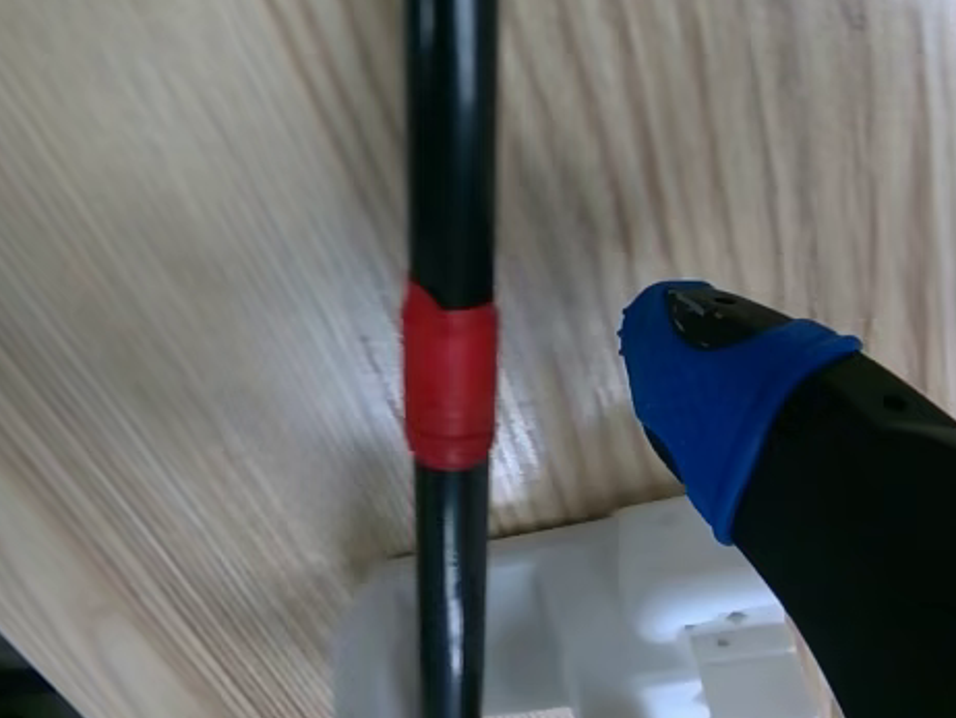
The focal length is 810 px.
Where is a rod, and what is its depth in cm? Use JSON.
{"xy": [452, 100], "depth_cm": 9.9}
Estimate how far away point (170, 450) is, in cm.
16.4
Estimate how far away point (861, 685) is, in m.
0.072
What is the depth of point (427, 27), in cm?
9.6
